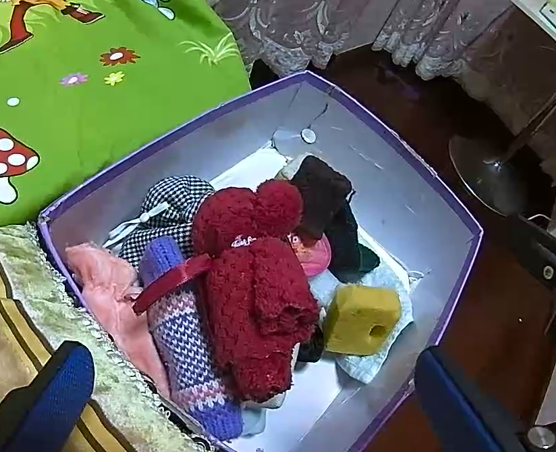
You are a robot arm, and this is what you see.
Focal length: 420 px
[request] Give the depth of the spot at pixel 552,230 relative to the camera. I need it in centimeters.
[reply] The spot at pixel 552,230 sits about 142.9 cm away.
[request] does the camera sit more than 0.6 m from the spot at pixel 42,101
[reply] No
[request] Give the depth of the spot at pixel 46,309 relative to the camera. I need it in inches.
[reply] Close to 6.5 in.
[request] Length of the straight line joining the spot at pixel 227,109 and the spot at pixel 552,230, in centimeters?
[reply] It comes to 159.6 cm.
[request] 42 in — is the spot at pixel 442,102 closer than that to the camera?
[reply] No
